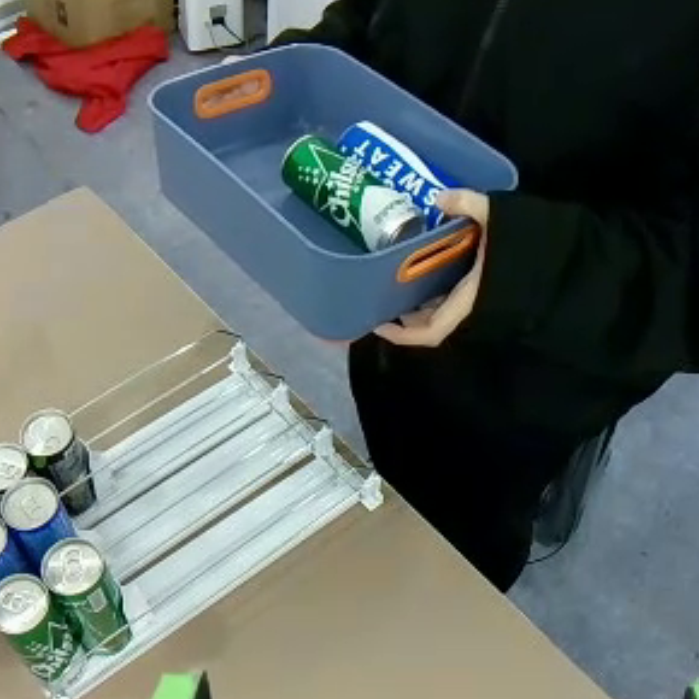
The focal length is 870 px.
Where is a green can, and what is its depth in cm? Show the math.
Pixel: (372, 213)
Opposite edges: (333, 222), (370, 171)
Size in pixels = sqrt((370 - 333)**2 + (222 - 171)**2) = 63 px
Physical size ~ 5.1 cm
Distance = focal length * physical size / size in pixels = 870 * 5.1 / 63 = 70.4 cm
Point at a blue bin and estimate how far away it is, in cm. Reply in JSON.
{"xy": [227, 121], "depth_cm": 72.9}
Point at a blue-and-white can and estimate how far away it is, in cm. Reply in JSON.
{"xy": [372, 145], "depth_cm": 67.8}
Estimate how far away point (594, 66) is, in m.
0.61
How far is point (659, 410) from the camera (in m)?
2.13
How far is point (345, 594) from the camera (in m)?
0.81
